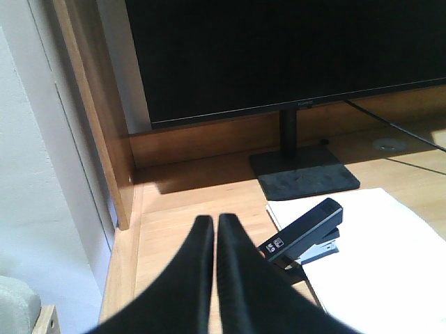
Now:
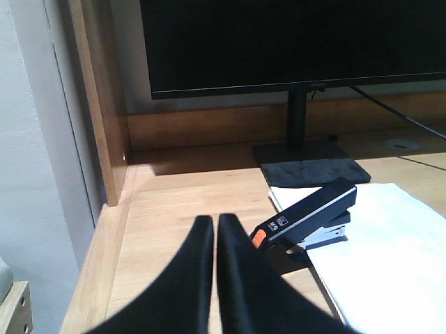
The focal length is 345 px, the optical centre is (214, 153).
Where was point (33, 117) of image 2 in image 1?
[45, 159]
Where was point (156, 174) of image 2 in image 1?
[161, 192]
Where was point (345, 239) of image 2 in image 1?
[337, 251]
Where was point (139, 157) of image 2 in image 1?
[144, 175]
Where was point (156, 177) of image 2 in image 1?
[161, 195]
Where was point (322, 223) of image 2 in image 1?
[314, 240]
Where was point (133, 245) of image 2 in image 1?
[147, 269]
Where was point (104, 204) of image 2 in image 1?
[117, 229]
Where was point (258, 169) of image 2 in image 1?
[256, 180]
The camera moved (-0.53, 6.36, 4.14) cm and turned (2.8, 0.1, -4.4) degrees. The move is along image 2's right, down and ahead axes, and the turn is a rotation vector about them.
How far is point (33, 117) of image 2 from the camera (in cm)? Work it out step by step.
Same point in image 1: (45, 159)
Lens distortion: small
Corrected for the turn = (45, 159) rotated by (-2.8, -0.1, 4.4) degrees = (43, 163)
Disparity in y = 163 - 117 = 46 px
Pixels from centre = 163 - 153 = 10 px
Depth = (focal length × move down - pixels from centre × move ahead) / disparity = (345 × 6.36 - 10 × 4.14) / 46 = (2194.2 - 41.4) / 46 = 2152.8 / 46 = 46.8 cm
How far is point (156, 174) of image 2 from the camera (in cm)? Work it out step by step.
Same point in image 1: (161, 192)
Lens distortion: small
Corrected for the turn = (161, 192) rotated by (-2.8, -0.1, 4.4) degrees = (157, 205)
Disparity in y = 205 - 174 = 31 px
Pixels from centre = 205 - 153 = 52 px
Depth = (focal length × move down - pixels from centre × move ahead) / disparity = (345 × 6.36 - 52 × 4.14) / 31 = (2194.2 - 215.28) / 31 = 1978.92 / 31 = 63.8 cm
